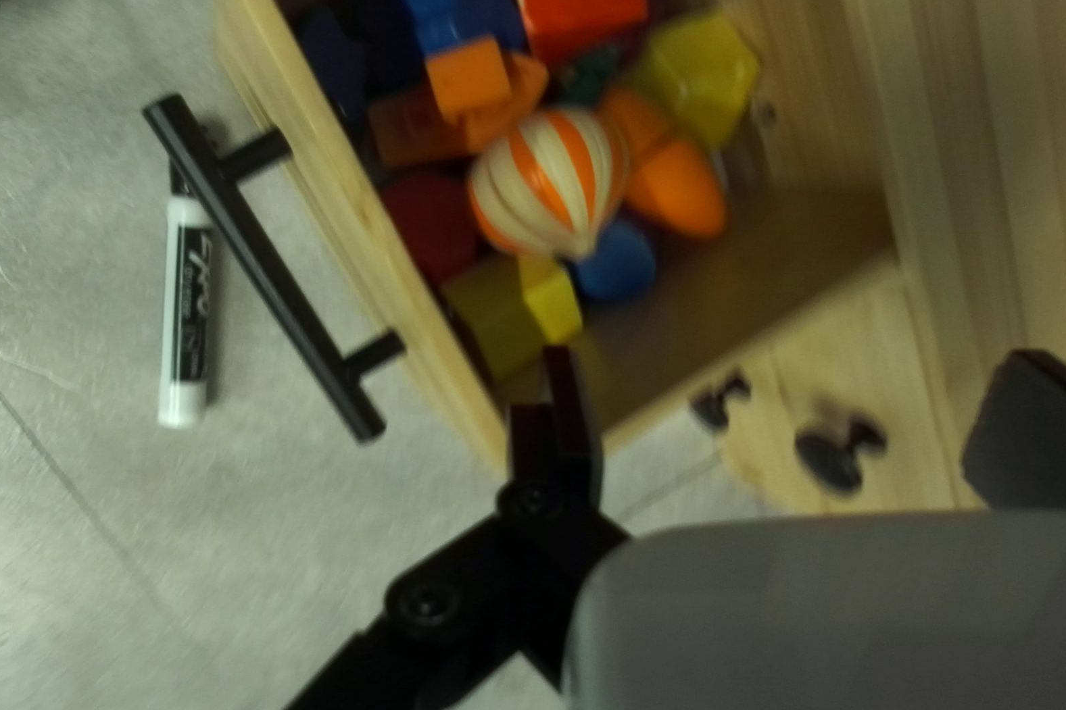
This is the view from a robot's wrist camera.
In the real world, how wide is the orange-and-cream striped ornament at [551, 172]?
~5.1 cm

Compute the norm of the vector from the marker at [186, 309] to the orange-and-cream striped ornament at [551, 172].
~15.6 cm

